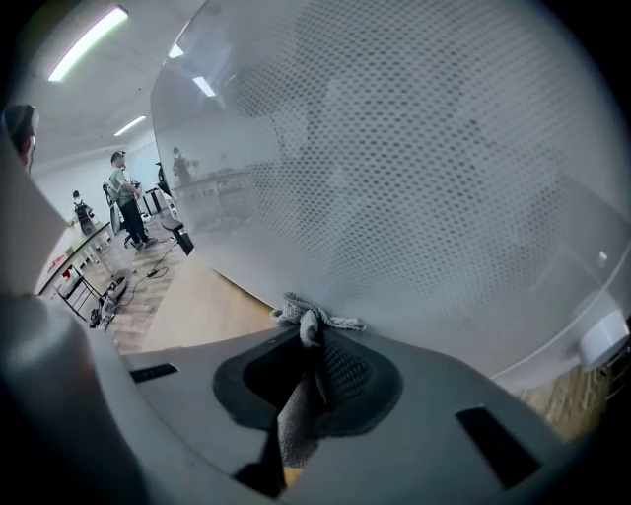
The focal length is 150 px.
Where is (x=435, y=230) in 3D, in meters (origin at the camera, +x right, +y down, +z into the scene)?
(0.057, -0.010, 0.059)

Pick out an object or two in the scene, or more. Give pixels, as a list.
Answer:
- dotted door glass [414, 178]
- grey cloth [308, 320]

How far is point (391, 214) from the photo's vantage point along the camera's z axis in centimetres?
6.8

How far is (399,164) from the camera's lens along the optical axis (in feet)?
0.178

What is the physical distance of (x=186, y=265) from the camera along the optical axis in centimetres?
22.4

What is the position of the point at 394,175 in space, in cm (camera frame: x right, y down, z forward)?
(3.5, -3.4, 5.7)

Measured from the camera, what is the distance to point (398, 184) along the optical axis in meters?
0.058

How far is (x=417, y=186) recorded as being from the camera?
55mm

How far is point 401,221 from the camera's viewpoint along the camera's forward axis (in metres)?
0.065

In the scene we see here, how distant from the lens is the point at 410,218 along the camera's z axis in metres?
0.062

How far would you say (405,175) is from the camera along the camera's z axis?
5.5cm
